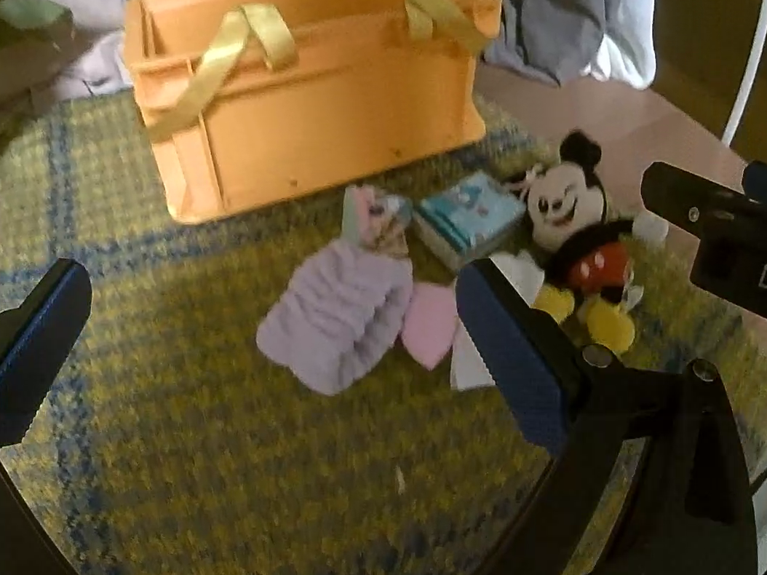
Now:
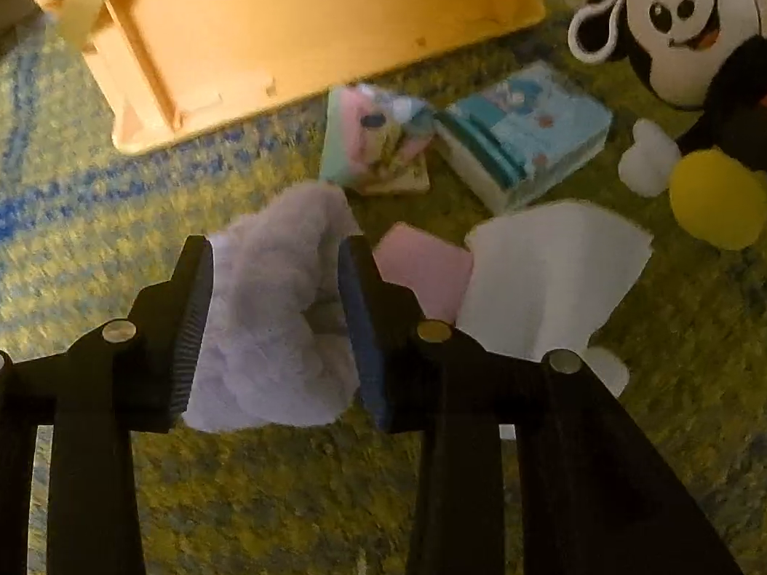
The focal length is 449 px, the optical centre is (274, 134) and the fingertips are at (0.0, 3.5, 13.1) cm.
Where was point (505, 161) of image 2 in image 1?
[457, 237]
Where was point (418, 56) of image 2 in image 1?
[396, 163]
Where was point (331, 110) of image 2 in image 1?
[346, 202]
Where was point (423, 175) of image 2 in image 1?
[404, 245]
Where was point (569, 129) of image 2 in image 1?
[497, 217]
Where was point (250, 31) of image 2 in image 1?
[287, 141]
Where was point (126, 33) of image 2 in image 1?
[205, 136]
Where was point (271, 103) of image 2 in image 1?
[295, 192]
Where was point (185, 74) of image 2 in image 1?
[236, 167]
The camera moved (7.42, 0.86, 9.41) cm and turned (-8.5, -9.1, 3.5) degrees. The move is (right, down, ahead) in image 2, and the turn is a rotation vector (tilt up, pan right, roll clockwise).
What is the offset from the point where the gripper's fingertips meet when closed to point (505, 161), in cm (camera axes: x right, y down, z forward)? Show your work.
In image 1: (457, 237)
Lens distortion: too large to triangulate
Depth ~ 15.9 cm
Right of the camera ~ 9.1 cm
Down from the camera ~ 1.1 cm
Offset = (right, down, depth) - fingertips = (9.1, 1.1, 15.9) - (0.0, 3.5, 13.1) = (9.1, -2.4, 2.8) cm
Between the fingers? no
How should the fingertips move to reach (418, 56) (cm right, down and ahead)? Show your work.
In image 1: (396, 163)
Lens distortion: small
Without the rotation = (396, 163) rotated by (8.5, 9.1, -3.5) degrees = (477, 86)
Disparity in x = 477 - 418 = 59 px
Pixels from centre = 477 - 274 = 203 px
Depth = (focal length * move right - pixels from centre * move ahead) / disparity = (449 * 7.42 - 203 * 9.41) / 59 = (3331.58 - 1910.23) / 59 = 1421.35 / 59 = 24.1 cm
Right of the camera ~ 8.2 cm
Down from the camera ~ -4.4 cm
Offset = (right, down, depth) - fingertips = (8.2, -4.4, 24.1) - (0.0, 3.5, 13.1) = (8.2, -7.9, 11.0) cm
Between the fingers? no
